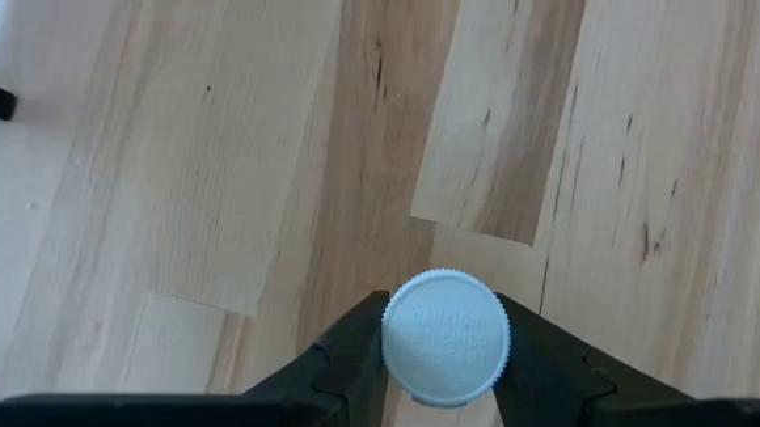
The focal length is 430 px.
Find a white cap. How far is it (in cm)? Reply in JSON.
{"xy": [444, 320], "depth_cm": 8.7}
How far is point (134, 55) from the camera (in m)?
0.161
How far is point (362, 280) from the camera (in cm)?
15.0
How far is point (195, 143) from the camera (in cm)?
15.7
